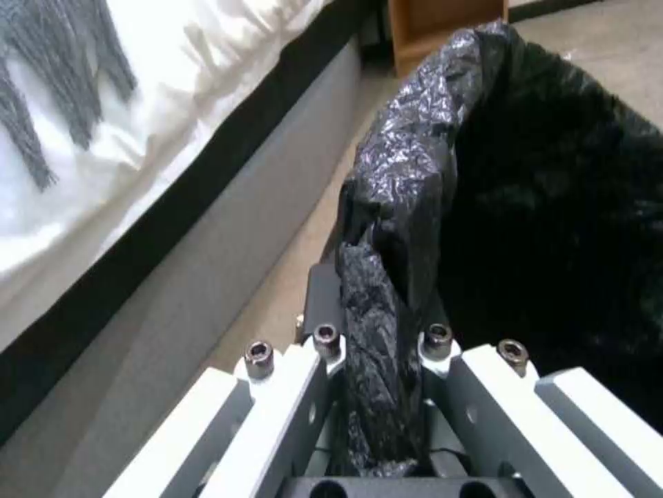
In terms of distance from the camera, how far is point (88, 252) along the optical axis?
37.8 centimetres

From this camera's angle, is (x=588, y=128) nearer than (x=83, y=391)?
Yes

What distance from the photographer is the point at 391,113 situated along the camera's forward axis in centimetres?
11.6

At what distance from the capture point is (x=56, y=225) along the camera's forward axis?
1.106 ft

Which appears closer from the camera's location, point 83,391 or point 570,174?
point 570,174

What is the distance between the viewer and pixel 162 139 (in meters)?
0.435

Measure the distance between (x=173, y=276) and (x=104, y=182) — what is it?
0.634 ft

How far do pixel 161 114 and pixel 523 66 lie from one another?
41.8cm

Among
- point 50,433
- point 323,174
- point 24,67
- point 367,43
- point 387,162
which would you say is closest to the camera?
point 387,162

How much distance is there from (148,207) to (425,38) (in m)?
1.260

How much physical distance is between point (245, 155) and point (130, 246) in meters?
0.276

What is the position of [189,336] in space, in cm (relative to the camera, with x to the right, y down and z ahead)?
(-25.1, 11.0, 59.2)

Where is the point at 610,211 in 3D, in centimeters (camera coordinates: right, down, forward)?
(14.9, -1.7, 18.0)

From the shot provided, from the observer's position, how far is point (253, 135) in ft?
2.277

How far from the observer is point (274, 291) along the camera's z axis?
70.8cm

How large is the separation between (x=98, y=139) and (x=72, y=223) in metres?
0.074

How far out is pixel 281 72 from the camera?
0.771 metres

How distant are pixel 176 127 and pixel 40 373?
0.875 ft

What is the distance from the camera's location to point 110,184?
15.03 inches

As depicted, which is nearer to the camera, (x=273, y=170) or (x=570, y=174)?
(x=570, y=174)

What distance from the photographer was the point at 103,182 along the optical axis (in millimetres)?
375

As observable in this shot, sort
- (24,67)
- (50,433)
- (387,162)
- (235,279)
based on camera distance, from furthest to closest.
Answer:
(235,279)
(50,433)
(24,67)
(387,162)

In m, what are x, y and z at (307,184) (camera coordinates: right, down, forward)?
(-0.064, -0.130, 0.860)
